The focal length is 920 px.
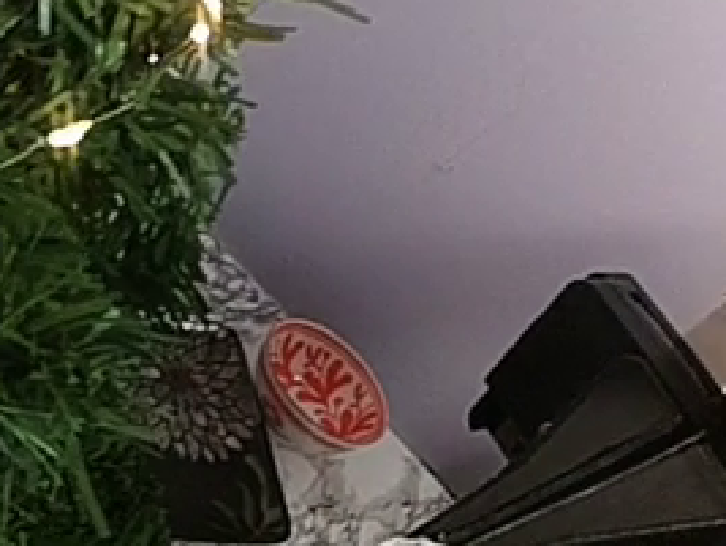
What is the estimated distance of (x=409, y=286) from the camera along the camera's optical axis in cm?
85.3

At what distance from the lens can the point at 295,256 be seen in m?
0.887

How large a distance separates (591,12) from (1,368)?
0.700 meters

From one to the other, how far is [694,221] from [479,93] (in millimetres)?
212

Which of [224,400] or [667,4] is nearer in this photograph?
[224,400]

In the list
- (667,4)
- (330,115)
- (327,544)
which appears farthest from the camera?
(330,115)

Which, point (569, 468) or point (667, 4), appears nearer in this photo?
point (569, 468)

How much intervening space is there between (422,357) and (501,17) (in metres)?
0.321

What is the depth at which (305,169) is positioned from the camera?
86.3cm

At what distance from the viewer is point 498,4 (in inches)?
29.99

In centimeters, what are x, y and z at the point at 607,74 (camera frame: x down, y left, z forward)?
(-16.8, -20.4, 74.2)

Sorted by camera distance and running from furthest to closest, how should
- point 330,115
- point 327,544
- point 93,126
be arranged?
point 330,115, point 327,544, point 93,126

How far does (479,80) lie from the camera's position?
78.4 cm

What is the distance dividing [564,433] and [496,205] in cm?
62.9

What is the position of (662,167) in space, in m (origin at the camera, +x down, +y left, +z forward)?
(-0.093, -0.250, 0.744)

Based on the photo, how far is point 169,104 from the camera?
19.2 cm

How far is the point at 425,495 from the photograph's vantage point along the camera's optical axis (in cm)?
77.5

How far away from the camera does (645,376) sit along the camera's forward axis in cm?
20.1

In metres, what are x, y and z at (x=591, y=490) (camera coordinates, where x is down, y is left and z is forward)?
(0.043, -0.047, 0.179)

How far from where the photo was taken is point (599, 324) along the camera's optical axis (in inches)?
8.52

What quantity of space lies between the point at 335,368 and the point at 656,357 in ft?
1.765

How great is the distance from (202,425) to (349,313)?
28.6 cm

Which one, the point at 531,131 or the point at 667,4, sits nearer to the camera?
the point at 667,4
